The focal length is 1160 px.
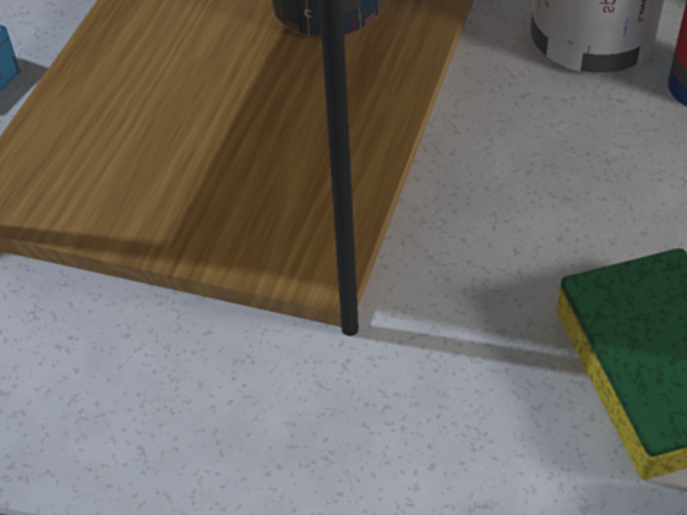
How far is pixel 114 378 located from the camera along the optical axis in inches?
24.19

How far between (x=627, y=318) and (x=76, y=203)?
320 mm

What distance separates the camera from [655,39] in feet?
2.495

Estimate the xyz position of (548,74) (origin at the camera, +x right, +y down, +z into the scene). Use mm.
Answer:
(135, -121, 755)

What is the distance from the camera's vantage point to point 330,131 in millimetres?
511

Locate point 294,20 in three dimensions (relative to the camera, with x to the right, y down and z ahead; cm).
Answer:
(-3.2, -15.5, 75.7)

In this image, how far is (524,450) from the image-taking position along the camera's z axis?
576 mm

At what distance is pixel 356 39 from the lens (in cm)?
76.4

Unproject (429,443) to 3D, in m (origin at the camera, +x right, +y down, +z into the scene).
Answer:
(0.043, 0.094, 0.581)

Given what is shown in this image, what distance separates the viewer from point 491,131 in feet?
2.371

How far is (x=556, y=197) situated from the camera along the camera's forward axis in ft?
2.247

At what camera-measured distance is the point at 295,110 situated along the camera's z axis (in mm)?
723

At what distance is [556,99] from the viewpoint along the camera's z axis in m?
0.739

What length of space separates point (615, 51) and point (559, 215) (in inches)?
5.14
